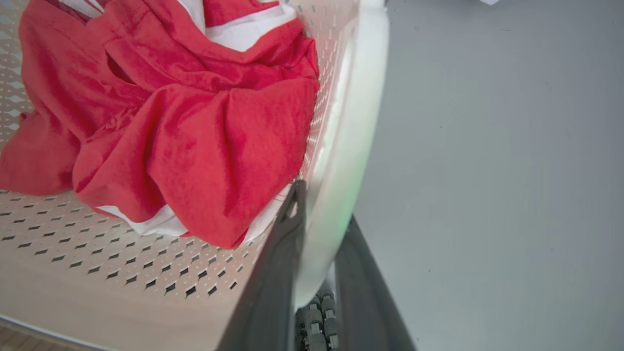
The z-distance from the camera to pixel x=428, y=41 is 0.376 m.
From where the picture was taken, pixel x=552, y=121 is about 0.378 m away.
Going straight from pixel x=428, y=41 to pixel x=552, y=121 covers 0.246 m.
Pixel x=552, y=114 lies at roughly 0.378 m from the camera.
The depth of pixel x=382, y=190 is 0.369 m.
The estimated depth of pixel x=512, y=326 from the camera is 0.352 m.
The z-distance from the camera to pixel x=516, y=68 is 0.378 m.
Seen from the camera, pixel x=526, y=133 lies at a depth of 0.378 m.
